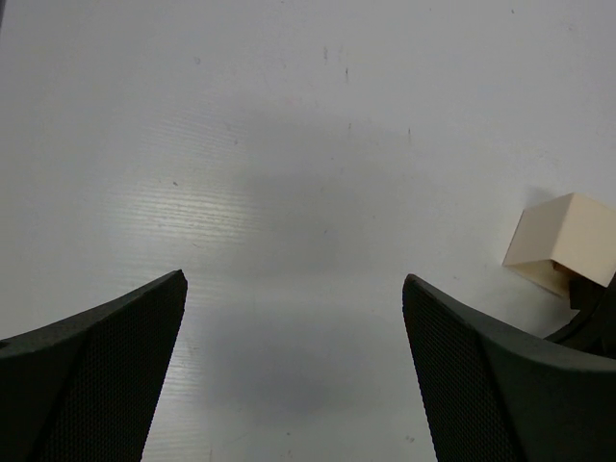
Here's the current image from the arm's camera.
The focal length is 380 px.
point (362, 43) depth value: 15 inches.
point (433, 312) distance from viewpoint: 4 inches.
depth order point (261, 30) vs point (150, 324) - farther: Point (261, 30).
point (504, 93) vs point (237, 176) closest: Point (237, 176).
